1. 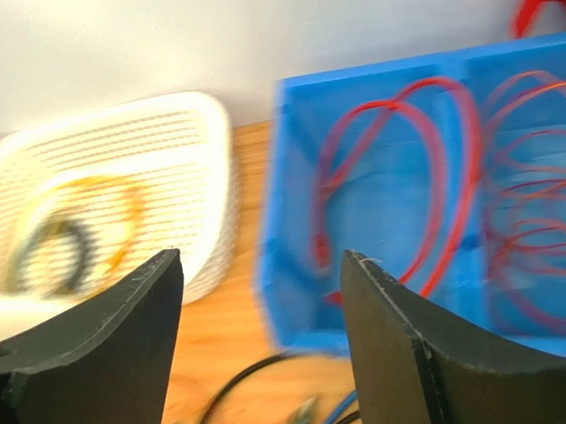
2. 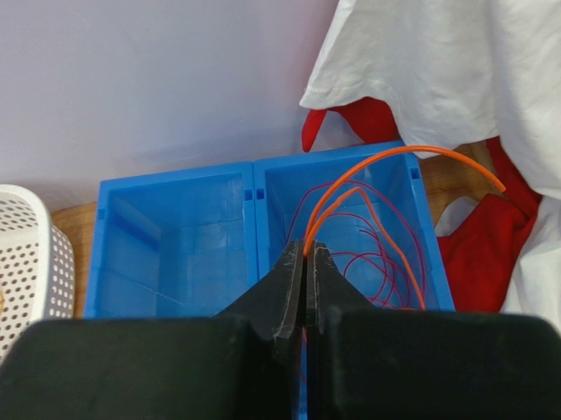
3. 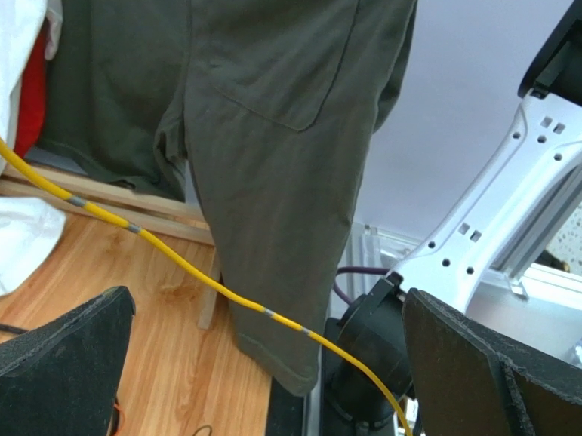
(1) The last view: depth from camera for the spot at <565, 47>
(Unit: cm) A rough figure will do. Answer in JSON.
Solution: {"value_cm": 39}
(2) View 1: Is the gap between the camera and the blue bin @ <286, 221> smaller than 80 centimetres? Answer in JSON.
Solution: {"value": true}
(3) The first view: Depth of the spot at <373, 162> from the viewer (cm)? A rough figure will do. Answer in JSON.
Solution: {"value_cm": 51}
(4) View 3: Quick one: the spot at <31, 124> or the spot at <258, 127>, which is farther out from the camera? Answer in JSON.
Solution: {"value": "spot at <31, 124>"}
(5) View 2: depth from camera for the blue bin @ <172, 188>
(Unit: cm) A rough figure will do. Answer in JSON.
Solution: {"value_cm": 38}
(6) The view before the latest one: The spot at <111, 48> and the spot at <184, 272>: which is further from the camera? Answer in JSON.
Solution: {"value": "spot at <184, 272>"}
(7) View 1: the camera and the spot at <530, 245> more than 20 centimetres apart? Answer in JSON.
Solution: {"value": true}
